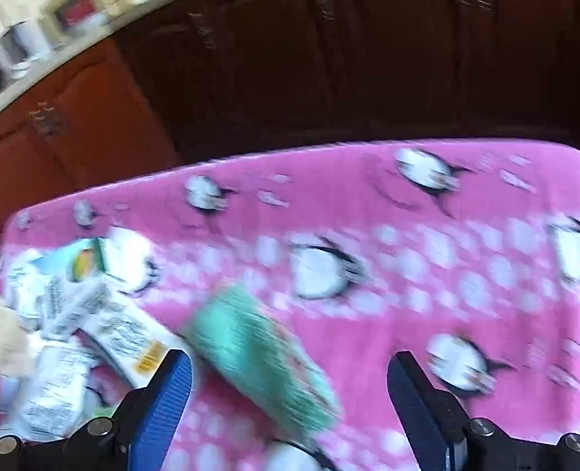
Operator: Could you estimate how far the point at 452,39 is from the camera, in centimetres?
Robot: It's about 82.5 cm away.
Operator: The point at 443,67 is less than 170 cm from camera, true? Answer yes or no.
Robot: Yes.
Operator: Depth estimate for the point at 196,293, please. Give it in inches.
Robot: It's about 11.4 in away.
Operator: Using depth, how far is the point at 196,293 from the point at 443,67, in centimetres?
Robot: Straight line: 100.1 cm.
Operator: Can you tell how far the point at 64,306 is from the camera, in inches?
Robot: 10.7 in, roughly.
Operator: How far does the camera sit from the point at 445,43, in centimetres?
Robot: 84.2 cm from the camera.
